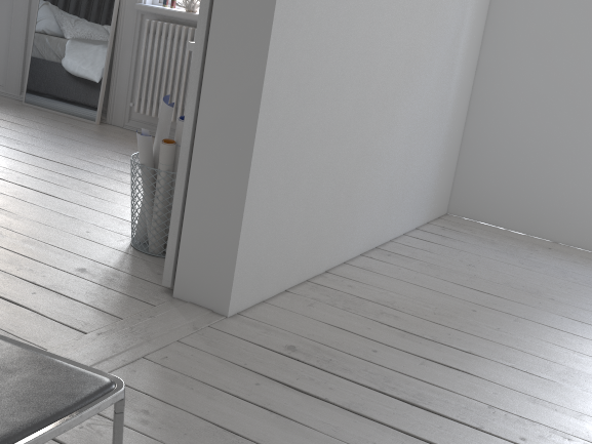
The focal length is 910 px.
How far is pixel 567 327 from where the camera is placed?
352cm

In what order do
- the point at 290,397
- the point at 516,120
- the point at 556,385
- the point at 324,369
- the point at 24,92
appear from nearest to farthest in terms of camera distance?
1. the point at 290,397
2. the point at 324,369
3. the point at 556,385
4. the point at 516,120
5. the point at 24,92

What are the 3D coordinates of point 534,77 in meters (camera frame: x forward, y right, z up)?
(4.70, 1.21, 0.74)

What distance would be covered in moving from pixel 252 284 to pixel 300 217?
13.7 inches

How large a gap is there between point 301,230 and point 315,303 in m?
0.27

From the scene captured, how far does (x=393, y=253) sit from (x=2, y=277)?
178cm

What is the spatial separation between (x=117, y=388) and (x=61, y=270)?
185cm

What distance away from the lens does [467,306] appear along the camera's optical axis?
11.7 feet

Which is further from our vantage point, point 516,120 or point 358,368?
point 516,120

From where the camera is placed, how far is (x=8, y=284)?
2973 mm

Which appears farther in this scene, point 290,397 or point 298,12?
point 298,12

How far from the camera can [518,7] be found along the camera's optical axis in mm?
4677

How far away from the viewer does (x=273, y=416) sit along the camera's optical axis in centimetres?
242

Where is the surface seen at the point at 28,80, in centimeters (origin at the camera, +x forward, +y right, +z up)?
(611, -184, 97)

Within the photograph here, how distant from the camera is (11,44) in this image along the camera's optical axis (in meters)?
6.26

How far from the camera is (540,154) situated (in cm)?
475

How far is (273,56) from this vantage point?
284 cm

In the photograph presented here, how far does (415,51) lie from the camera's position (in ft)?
13.0

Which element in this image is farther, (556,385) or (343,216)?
(343,216)

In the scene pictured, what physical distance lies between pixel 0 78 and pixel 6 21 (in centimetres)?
42

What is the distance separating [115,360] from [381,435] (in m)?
0.76

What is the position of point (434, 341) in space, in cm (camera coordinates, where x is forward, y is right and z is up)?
(315, 46, -40)

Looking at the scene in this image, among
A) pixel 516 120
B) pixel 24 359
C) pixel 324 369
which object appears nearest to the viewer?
pixel 24 359
